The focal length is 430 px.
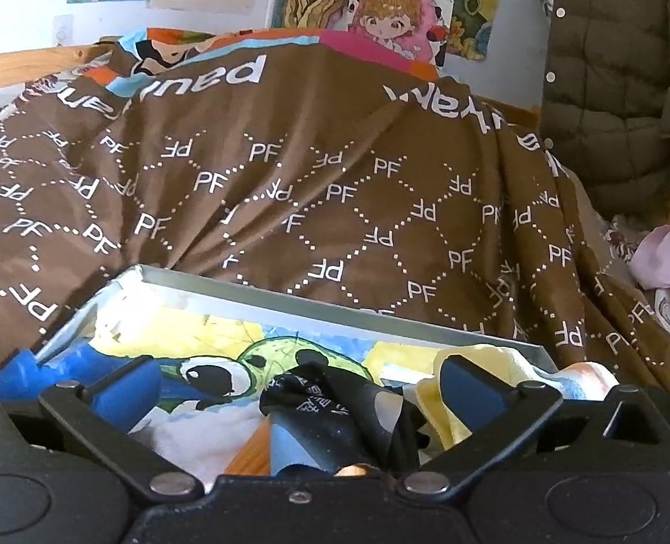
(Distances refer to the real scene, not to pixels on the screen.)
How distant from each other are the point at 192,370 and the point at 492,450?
25.5 centimetres

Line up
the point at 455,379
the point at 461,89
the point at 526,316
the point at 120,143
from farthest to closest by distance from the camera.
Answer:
the point at 461,89, the point at 120,143, the point at 526,316, the point at 455,379

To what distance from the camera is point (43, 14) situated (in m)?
0.805

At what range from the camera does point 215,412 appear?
0.203m

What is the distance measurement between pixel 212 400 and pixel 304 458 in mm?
144

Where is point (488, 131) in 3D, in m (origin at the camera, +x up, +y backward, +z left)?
(0.204, -0.589, -0.229)

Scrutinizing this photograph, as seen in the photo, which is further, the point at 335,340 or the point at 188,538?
the point at 335,340

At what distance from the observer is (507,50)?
3.049 feet

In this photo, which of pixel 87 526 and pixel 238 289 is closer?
pixel 87 526

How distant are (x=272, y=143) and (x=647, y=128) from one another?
1.995 ft

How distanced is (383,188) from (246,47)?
12.83 inches

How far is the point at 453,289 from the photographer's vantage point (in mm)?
453

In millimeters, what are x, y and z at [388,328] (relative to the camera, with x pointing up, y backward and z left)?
(-45, -345, -43)

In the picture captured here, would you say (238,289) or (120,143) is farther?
(120,143)

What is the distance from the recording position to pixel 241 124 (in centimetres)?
48.3

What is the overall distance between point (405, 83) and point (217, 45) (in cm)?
31.4

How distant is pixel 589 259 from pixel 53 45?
49.98 inches

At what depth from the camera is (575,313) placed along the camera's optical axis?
380 millimetres

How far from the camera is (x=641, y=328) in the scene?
38.3cm

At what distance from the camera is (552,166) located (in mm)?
603

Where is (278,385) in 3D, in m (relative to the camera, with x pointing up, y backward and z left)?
(-0.059, -0.219, 0.029)

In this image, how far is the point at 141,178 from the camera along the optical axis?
420 mm

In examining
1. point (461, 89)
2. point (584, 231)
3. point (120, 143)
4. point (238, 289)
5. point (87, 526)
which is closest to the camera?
point (87, 526)
